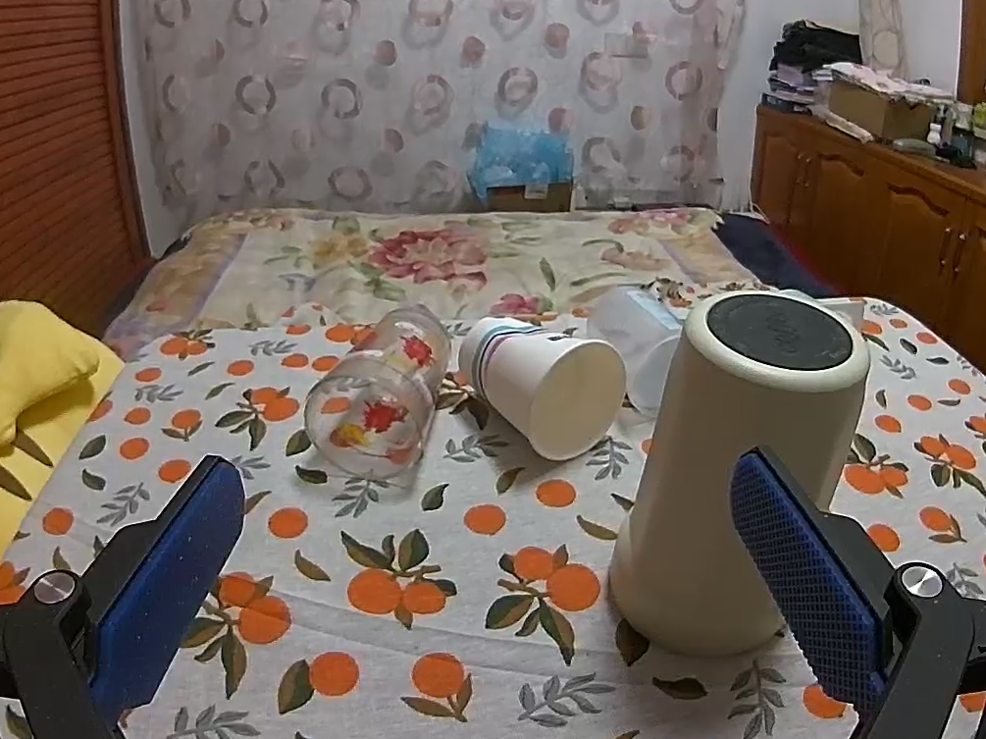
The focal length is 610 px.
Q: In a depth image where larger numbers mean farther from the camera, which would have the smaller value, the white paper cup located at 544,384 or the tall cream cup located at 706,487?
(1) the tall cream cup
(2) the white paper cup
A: (1) the tall cream cup
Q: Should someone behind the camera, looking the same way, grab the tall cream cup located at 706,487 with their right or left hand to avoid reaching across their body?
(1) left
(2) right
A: (2) right
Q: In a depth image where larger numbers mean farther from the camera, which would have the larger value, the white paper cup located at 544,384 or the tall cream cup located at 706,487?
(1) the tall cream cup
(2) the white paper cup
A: (2) the white paper cup
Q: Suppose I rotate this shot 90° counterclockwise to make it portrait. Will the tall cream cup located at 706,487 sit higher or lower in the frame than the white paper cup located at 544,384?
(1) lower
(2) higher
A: (2) higher
